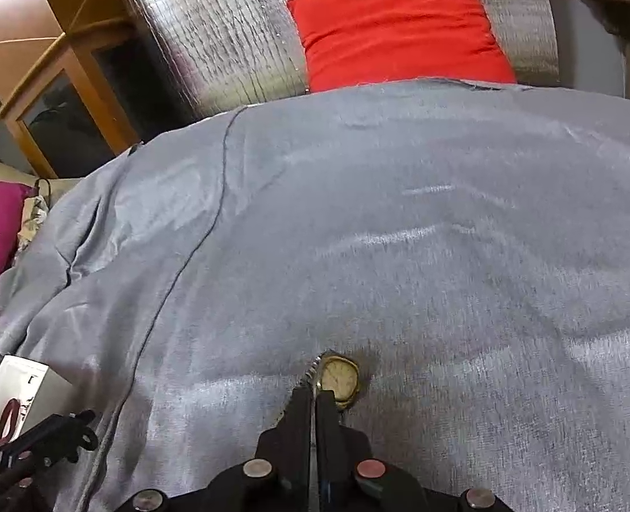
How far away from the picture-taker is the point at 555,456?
0.11 m

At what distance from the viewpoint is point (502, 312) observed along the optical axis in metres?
0.17

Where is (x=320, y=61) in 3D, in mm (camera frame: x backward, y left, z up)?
(-642, -13, 398)

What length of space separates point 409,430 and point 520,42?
0.87 meters

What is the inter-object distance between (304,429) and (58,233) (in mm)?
614

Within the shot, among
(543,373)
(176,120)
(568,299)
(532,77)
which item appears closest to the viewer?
(543,373)

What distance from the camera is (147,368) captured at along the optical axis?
0.25 metres

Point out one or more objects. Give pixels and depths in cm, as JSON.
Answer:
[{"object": "gold-faced metal watch", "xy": [339, 378], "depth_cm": 16.9}]

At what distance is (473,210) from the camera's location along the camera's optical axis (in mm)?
252

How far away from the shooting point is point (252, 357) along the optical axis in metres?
0.22

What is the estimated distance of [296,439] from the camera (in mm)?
88

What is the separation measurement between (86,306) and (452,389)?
0.40 metres

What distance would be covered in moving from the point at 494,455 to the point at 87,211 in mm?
647

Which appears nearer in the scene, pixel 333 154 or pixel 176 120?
pixel 333 154

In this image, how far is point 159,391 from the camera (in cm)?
22.9

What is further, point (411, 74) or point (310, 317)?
point (411, 74)

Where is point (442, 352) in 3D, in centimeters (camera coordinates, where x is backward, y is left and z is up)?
(-17.2, -6.8, -4.9)

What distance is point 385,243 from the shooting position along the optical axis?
25.8 cm
